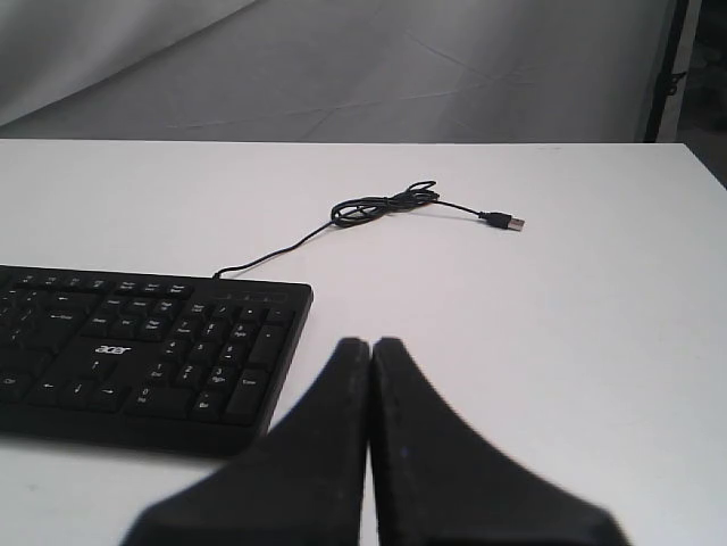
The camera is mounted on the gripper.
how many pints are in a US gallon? There are 8 pints in a US gallon.
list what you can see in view keyboard, USB cable, white table, grey partition, gripper
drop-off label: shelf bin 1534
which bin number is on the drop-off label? bin 1534
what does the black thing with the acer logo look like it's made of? It looks like it's made of black plastic.
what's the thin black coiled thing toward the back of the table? a USB cable
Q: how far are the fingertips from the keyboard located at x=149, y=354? Right now, the keyboard located at x=149, y=354 is 275 millimeters from the gripper tips.
